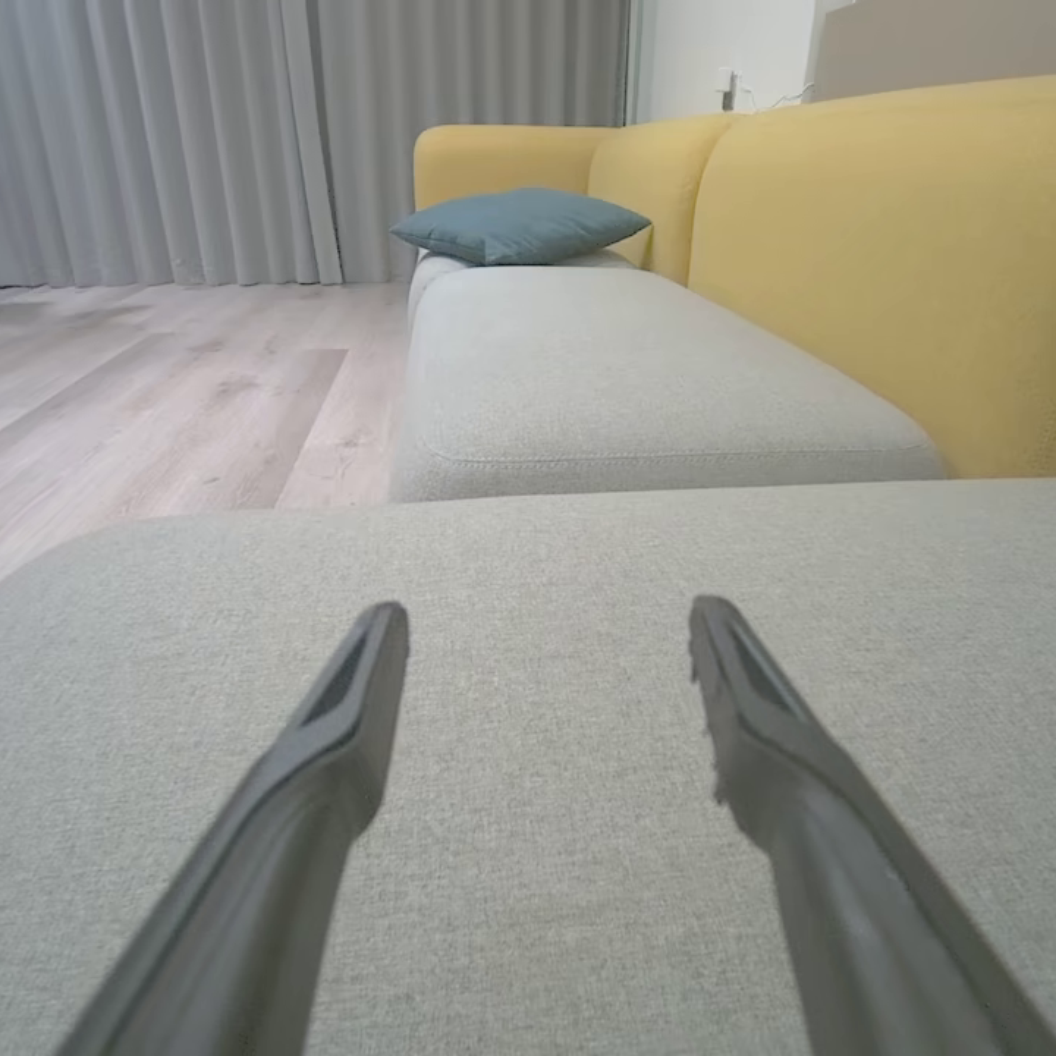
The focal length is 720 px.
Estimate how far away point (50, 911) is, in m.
0.219
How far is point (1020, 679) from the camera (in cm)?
30.6
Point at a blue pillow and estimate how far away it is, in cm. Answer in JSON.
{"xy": [534, 225], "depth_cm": 164.8}
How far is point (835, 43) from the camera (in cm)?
155.9
